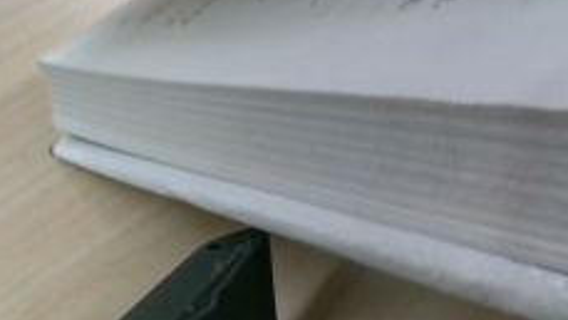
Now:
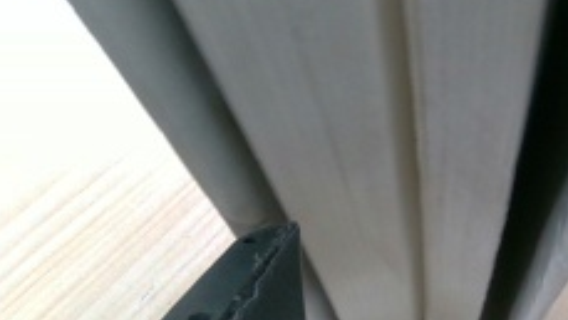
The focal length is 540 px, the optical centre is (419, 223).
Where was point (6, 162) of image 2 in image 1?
out of view
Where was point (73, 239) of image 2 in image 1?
out of view
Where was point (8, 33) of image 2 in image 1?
out of view
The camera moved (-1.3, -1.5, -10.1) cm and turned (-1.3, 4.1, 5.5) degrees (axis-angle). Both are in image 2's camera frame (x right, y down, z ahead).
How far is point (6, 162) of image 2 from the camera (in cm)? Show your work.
In image 1: out of view, so can't triangulate
Depth ≈ 25.1 cm
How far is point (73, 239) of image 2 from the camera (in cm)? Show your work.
In image 1: out of view, so can't triangulate
Depth ≈ 23.1 cm
